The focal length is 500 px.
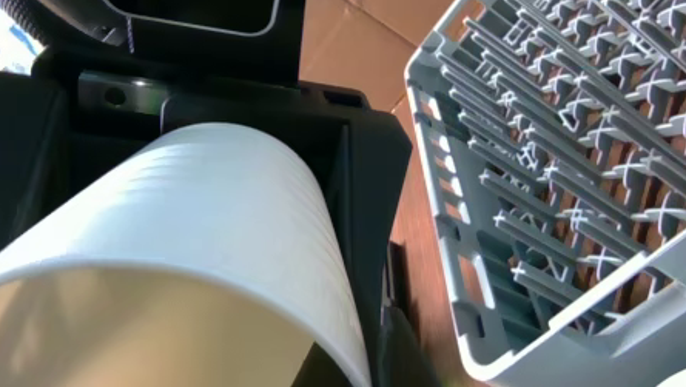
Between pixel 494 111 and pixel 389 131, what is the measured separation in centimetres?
46.8

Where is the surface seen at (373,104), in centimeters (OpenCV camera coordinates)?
(5.9, -17.1, 94.6)

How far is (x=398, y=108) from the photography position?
93.1 centimetres

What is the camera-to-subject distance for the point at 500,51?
1.951 ft

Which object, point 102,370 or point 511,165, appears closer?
point 102,370

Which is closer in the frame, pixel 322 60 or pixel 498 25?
pixel 498 25

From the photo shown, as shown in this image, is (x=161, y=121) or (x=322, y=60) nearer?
(x=161, y=121)

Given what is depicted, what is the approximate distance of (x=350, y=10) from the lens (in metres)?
0.838

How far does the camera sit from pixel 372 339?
0.264 ft

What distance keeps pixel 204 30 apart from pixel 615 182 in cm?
37.2

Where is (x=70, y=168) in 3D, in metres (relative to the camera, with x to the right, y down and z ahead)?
(-0.077, -0.007, 0.144)

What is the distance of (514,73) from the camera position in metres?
0.563

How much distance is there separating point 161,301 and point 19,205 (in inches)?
1.60

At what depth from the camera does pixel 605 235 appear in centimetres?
34.5

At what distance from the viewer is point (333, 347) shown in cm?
6.9

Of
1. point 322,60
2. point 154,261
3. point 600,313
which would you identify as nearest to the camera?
point 154,261

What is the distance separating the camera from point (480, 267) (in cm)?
40.9

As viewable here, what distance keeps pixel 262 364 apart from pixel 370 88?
2.747 ft

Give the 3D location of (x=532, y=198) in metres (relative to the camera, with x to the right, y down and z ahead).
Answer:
(0.174, 0.004, 0.453)

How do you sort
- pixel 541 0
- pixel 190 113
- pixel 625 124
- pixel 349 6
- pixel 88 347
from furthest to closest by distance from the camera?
pixel 349 6, pixel 541 0, pixel 625 124, pixel 190 113, pixel 88 347

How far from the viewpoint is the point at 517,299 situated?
398mm

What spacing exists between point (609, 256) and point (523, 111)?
7.70 inches

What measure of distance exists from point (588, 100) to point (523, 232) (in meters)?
0.141
